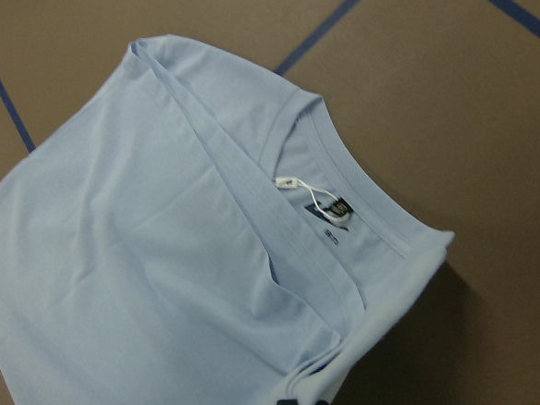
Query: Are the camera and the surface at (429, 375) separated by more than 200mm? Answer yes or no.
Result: yes
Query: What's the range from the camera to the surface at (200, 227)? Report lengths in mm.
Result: approximately 360mm
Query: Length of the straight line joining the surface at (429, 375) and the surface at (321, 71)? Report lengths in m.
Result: approximately 0.238m
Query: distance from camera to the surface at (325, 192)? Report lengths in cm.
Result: approximately 32.6cm
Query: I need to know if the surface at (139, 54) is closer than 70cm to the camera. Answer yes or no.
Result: yes
